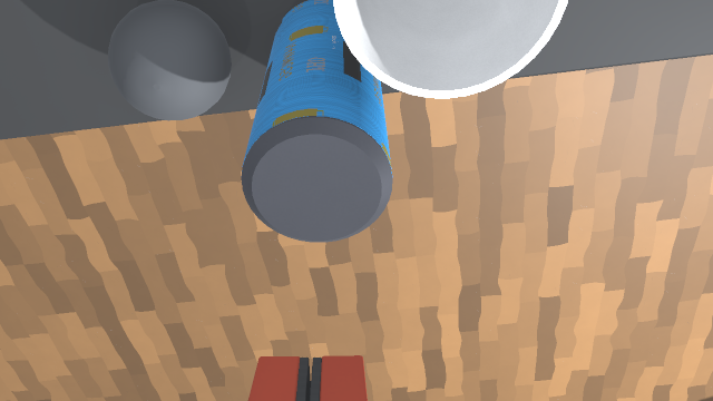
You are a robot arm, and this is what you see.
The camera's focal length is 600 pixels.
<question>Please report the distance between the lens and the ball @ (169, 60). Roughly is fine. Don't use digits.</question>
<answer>two hundred sixty-two millimetres</answer>
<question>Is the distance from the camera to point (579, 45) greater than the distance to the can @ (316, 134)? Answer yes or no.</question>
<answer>yes</answer>
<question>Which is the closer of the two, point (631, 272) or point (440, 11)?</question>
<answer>point (440, 11)</answer>
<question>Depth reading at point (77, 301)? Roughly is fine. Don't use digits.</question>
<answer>one thousand three hundred five millimetres</answer>
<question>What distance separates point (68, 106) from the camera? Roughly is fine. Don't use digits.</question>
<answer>three hundred thirty-three millimetres</answer>
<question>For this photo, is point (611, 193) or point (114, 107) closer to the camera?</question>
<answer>point (114, 107)</answer>
